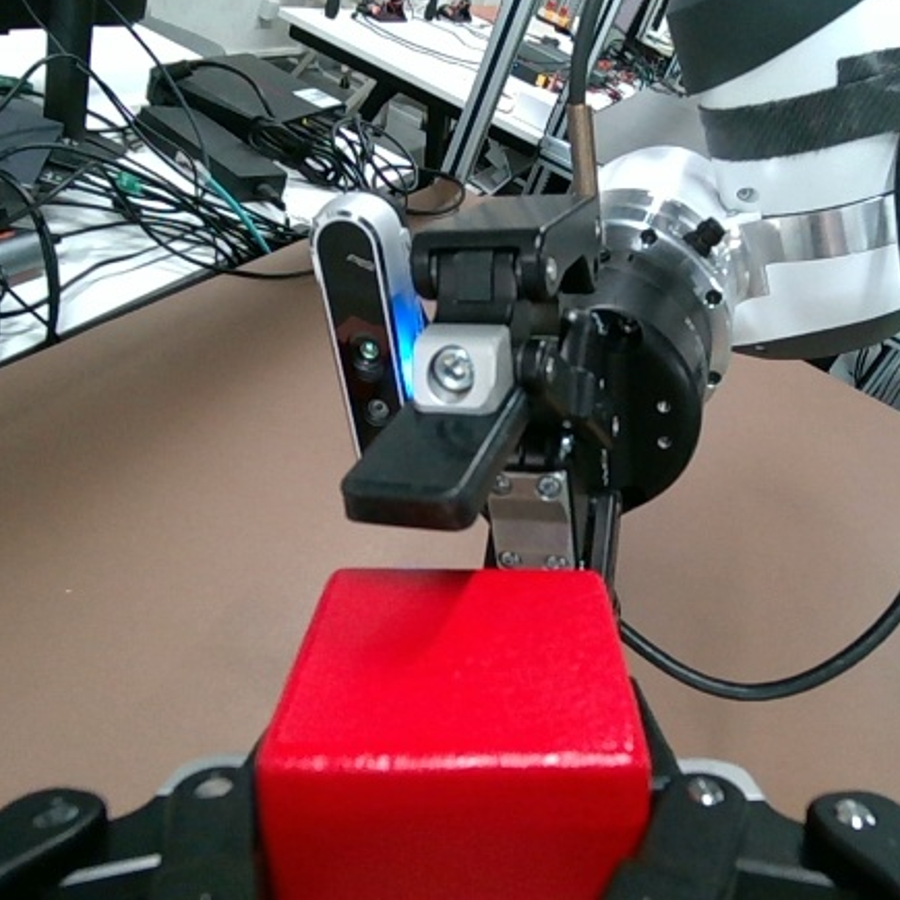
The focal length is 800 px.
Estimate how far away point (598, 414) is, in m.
0.20
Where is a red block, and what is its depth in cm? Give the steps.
Location: (456, 743)
Edges: (267, 735), (642, 735)
Size in the image = 642 - 267 = 375 px
True size ~ 4.8 cm
Depth = focal length * true size / size in the image = 800 * 4.8 / 375 = 10.2 cm
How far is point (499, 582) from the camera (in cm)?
13.5
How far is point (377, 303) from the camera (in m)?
0.17
